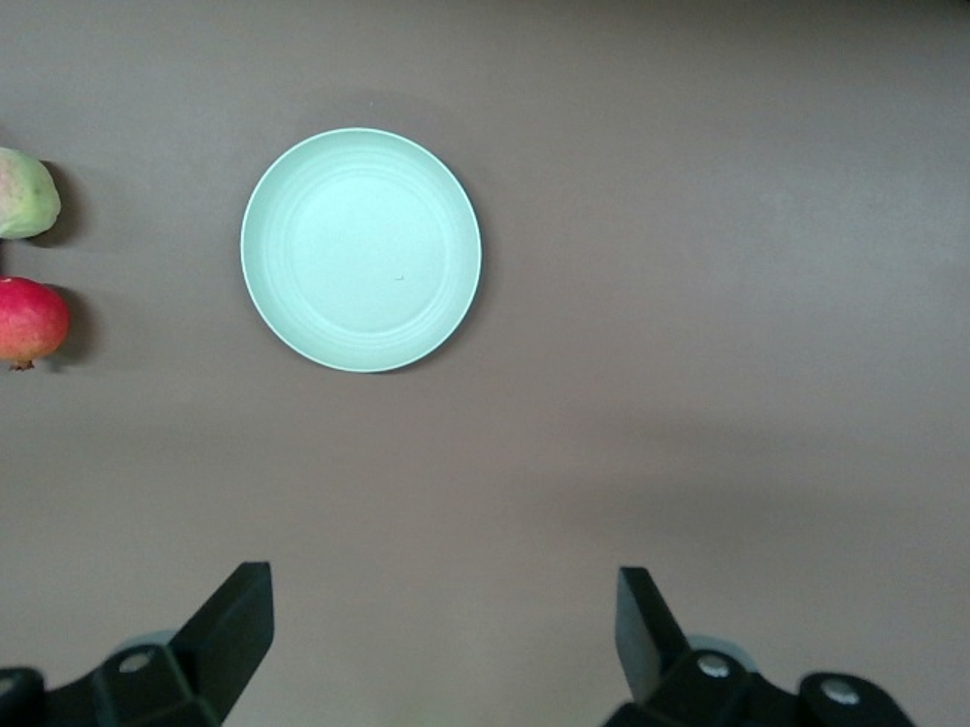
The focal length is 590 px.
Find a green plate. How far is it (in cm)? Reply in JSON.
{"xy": [361, 250], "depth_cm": 56.5}
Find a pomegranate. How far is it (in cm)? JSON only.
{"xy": [28, 321], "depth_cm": 52.5}
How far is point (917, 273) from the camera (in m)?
0.565
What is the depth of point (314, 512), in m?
0.607
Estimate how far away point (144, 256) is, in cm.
57.2
